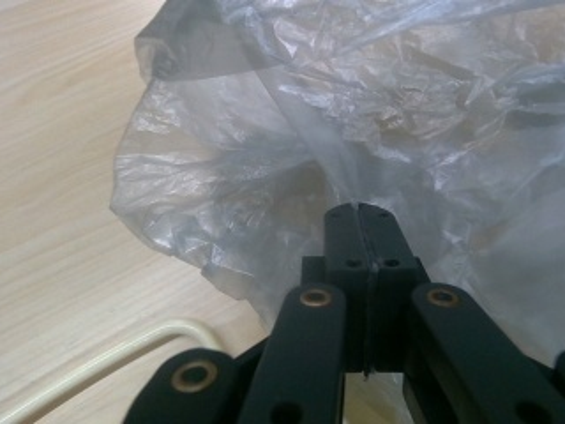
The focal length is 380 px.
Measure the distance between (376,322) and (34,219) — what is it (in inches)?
10.71

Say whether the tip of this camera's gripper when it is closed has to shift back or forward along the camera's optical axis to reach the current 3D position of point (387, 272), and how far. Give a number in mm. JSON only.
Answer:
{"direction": "back", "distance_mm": 33}

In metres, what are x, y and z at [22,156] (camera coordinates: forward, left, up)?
(0.292, 0.186, 0.040)

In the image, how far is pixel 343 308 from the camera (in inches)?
2.74

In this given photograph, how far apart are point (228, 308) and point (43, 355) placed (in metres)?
0.113

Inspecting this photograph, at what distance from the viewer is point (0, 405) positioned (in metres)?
0.237

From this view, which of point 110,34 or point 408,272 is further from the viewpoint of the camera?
point 110,34

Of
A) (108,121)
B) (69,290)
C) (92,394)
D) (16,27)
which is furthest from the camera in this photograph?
(16,27)

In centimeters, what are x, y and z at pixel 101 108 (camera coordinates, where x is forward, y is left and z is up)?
(31.0, 13.9, 8.0)

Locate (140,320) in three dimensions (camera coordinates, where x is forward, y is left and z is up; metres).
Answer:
(0.256, 0.091, -0.070)

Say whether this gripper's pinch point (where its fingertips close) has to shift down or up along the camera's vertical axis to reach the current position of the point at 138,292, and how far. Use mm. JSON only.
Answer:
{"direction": "down", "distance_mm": 45}

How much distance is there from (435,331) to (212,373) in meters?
0.036

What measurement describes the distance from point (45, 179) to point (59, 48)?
0.388ft

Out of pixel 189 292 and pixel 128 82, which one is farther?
pixel 128 82

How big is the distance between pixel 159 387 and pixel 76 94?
0.315 meters

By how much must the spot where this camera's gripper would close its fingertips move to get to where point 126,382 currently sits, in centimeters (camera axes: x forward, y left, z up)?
(13.1, 11.5, -9.7)

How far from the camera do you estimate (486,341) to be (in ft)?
0.190

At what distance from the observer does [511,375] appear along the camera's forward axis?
0.164 feet

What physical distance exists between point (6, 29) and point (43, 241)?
7.46 inches

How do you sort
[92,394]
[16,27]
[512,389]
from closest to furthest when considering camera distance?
[512,389] → [92,394] → [16,27]

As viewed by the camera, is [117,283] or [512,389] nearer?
[512,389]

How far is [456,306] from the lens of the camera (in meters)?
0.068

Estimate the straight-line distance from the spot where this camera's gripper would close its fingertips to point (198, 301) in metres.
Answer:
0.175

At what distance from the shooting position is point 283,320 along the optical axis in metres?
0.068

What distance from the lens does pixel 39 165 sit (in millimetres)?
290

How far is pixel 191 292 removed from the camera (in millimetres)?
263

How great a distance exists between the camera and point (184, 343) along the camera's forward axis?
25.2 centimetres
